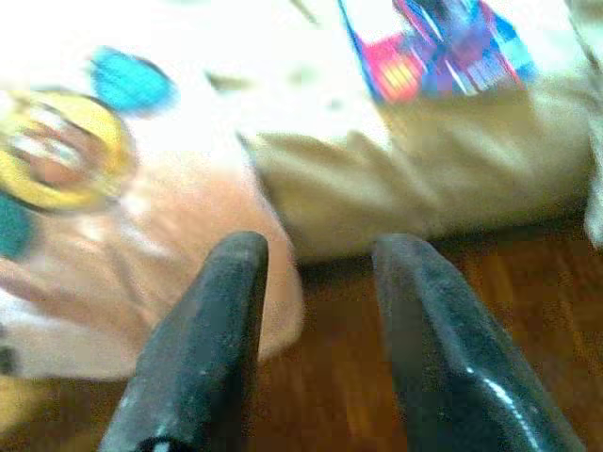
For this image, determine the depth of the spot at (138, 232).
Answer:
roughly 24.6 cm
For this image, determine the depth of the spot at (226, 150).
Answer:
roughly 26.3 cm
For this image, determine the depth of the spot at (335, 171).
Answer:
roughly 29.7 cm
